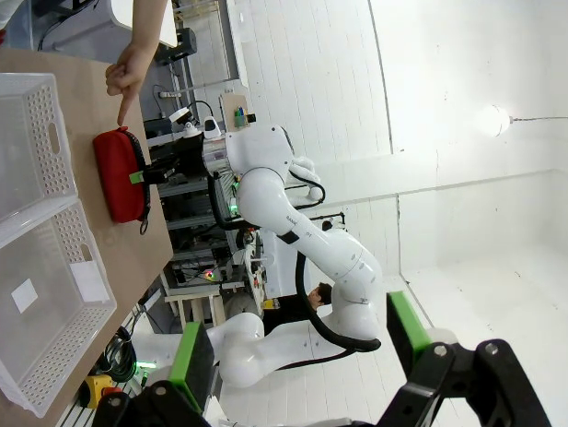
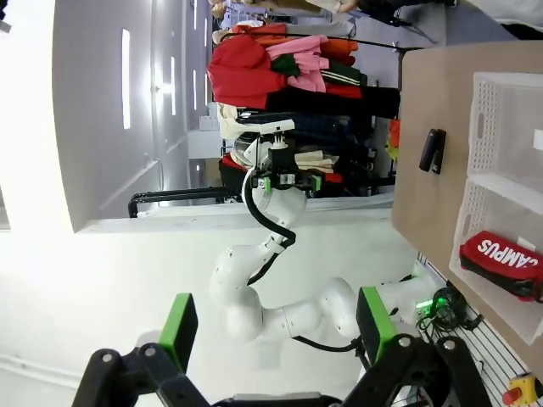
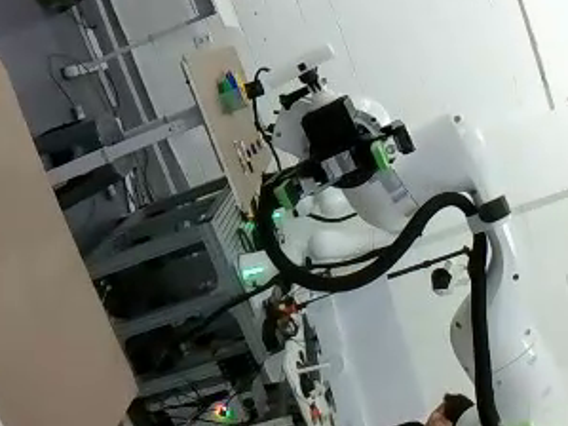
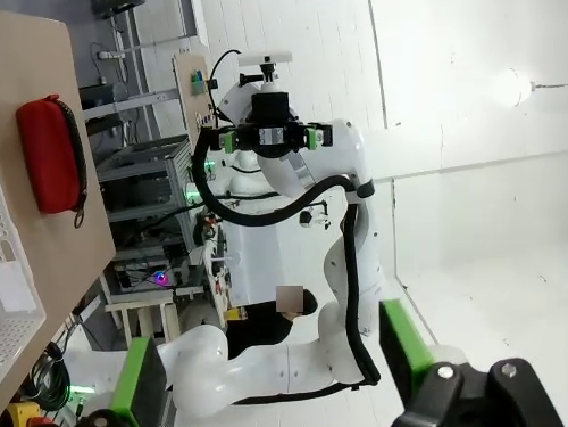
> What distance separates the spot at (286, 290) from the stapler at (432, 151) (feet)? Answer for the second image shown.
5.4 feet
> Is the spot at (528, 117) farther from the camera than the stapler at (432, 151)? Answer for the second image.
no
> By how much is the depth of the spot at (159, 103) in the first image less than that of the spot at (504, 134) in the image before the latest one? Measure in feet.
3.4 feet
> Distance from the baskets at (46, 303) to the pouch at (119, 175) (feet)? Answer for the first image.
1.1 feet
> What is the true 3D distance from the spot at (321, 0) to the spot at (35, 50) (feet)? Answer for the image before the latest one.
5.9 feet
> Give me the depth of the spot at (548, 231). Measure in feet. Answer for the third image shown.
13.9 feet
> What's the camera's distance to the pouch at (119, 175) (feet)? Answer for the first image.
2.2 feet
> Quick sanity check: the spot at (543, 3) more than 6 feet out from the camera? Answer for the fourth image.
yes
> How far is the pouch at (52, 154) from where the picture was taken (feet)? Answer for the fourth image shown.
2.1 feet
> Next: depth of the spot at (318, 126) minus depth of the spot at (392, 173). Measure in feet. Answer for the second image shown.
-2.3 feet
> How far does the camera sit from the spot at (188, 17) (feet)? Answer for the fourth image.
10.2 feet
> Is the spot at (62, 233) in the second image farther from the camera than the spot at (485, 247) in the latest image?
no
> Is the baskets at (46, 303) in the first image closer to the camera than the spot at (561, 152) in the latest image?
yes
